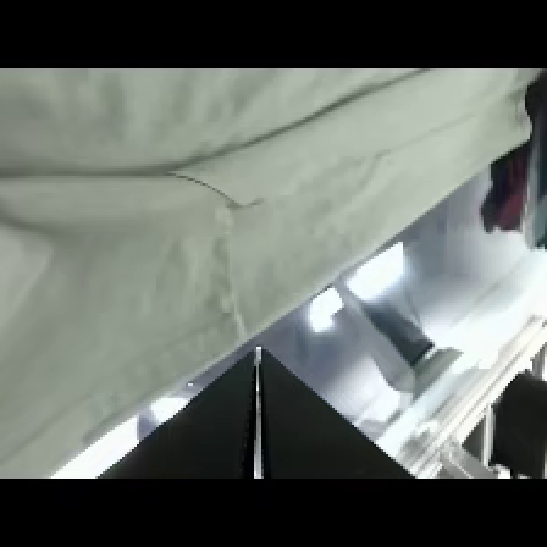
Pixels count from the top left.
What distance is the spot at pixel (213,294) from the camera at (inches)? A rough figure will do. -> 14
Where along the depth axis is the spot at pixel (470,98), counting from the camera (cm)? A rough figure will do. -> 51
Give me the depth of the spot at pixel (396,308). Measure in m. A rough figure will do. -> 0.56
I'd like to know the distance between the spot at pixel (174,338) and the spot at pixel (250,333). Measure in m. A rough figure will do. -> 0.06
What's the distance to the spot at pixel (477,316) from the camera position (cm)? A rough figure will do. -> 73
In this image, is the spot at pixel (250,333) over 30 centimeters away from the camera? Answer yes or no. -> yes
